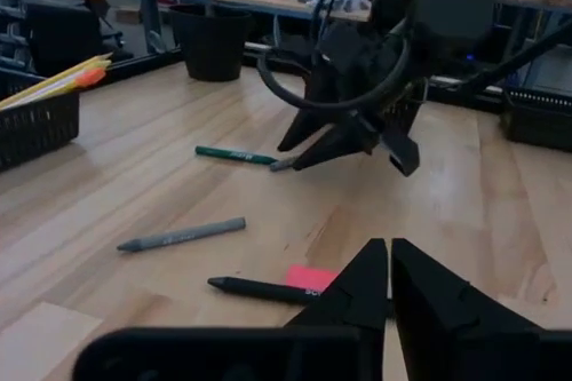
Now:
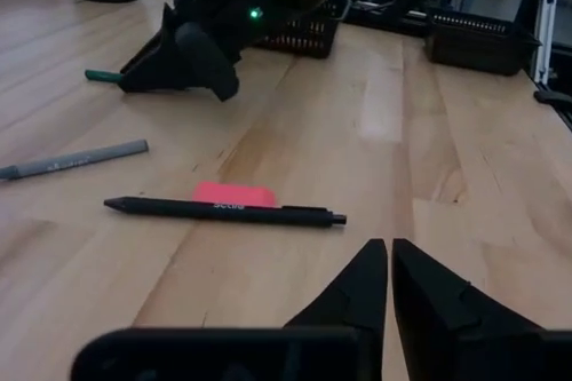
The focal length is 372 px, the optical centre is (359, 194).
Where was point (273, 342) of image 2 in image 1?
on the gripper
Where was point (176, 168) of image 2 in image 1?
[270, 248]
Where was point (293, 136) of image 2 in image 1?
[376, 218]
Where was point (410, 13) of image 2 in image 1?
[486, 89]
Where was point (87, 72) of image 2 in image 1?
[197, 148]
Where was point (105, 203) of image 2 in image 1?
[209, 281]
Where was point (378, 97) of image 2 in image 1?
[456, 178]
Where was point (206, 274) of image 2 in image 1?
hidden
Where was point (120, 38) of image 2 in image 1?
[224, 115]
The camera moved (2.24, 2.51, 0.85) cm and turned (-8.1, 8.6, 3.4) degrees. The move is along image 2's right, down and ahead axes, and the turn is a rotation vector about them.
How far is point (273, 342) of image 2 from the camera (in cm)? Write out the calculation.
In image 1: it moves with the camera, so can't triangulate
Depth by eye ≈ 3.5 cm
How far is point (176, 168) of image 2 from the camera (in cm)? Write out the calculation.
In image 1: (270, 248)
Lens distortion: small
Without the rotation = (270, 248) rotated by (8.1, -8.6, -3.4) degrees = (212, 203)
Shift in x = 212 − 176 = 36 px
Pixels from centre = 212 − 359 = -147 px
Depth = (focal length × move right − pixels from centre × move ahead) / shift = (372 × 2.24 − (-147) × 0.85) / 36 = (833.28 − (-124.95)) / 36 = 958.23 / 36 = 26.6 cm
